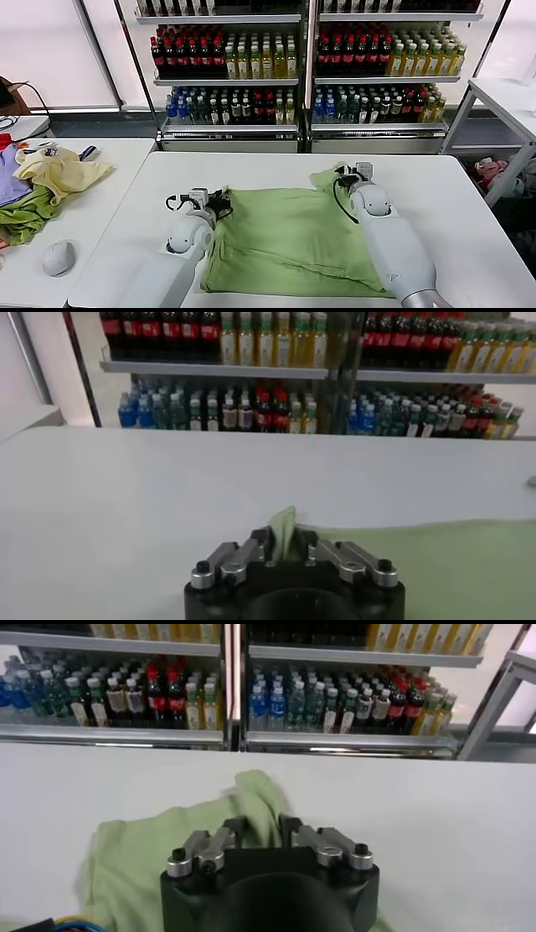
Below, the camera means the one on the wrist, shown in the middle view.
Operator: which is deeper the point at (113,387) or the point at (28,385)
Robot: point at (28,385)
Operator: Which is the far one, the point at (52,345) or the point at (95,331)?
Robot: point at (52,345)
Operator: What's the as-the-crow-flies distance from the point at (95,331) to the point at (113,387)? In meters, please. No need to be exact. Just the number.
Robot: 0.2
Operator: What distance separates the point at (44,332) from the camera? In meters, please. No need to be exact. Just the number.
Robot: 1.7
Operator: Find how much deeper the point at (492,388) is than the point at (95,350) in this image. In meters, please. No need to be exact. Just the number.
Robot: 0.2
